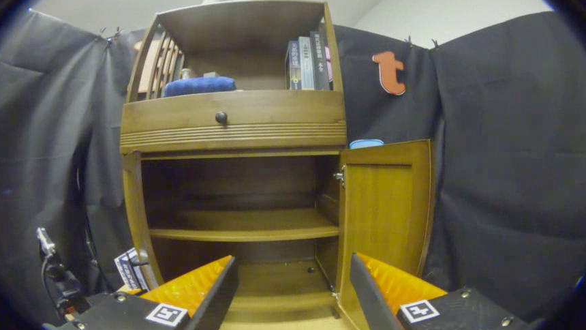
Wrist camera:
Along the viewing direction, how far away is the blue cloth @ column 197, row 86 in centimeters? Answer: It's about 45.6 centimetres away.
Say how far the bare shelves @ column 243, row 223 is from the blue cloth @ column 197, row 86. (in centimeters) Answer: About 44.0 centimetres apart.
does the bare shelves @ column 243, row 223 exceed 20 centimetres in distance from the camera
Return a boolean. Answer: True
does point column 129, row 118 exceed 30 centimetres in distance from the camera
Return a boolean. Answer: True
Distance, the wooden shoe cabinet @ column 234, row 118 to point column 174, row 33 in centimeters? Answer: About 58.0 centimetres apart.
Depth reading at the wooden shoe cabinet @ column 234, row 118 in centimeters? Answer: Around 44.4 centimetres.
